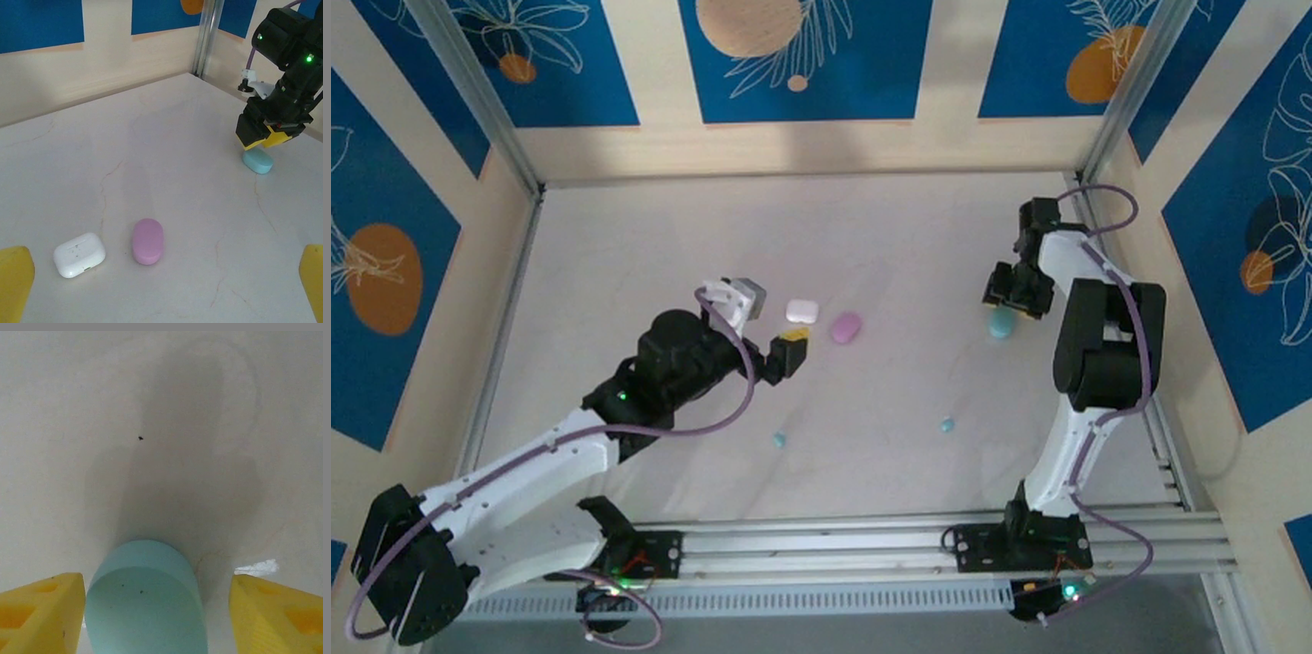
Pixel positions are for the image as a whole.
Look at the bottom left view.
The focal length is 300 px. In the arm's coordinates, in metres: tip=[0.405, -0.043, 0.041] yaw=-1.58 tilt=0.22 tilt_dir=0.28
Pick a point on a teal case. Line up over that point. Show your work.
Teal case: pixel (143, 592)
Going straight down, the gripper lands at: (157, 586)
Gap right in the picture ≈ -0.005 m
Gap up in the picture ≈ -0.002 m
Picture right, in the arm's axes = (cos(yaw), sin(yaw)) = (cos(-1.58), sin(-1.58)) = (-0.009, -1.000)
Picture up, in the arm's axes = (-sin(yaw), cos(yaw)) = (1.000, -0.009)
Move = gap right × picture right + gap up × picture up = -0.005 × (-0.009, -1.000) + (-0.002) × (1.000, -0.009) = (-0.002, 0.005) m
Target = tip + move = (0.405, -0.043) + (-0.002, 0.005) = (0.403, -0.038) m
Distance to move = √((-0.002)² + 0.005²) = 0.005 m
Lined up before the move (within 0.02 m)? 0.005 < 0.02, so yes
